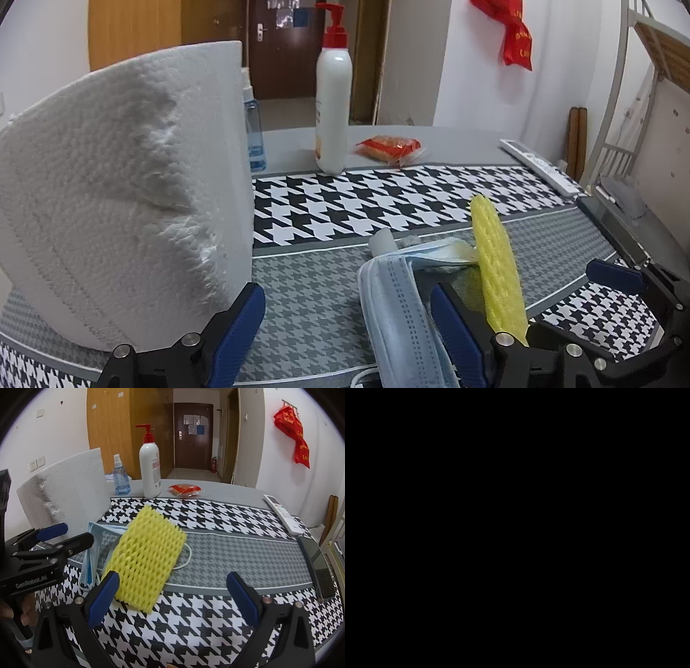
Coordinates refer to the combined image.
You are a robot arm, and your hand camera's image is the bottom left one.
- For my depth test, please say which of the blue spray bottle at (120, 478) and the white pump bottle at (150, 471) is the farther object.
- the blue spray bottle
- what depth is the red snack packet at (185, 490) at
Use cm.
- about 32.0 cm
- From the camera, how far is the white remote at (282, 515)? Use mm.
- about 248 mm
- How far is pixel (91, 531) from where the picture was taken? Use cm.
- about 14.8 cm
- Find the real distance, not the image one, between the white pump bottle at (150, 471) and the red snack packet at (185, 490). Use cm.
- about 10.0 cm
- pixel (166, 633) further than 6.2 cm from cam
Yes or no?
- yes
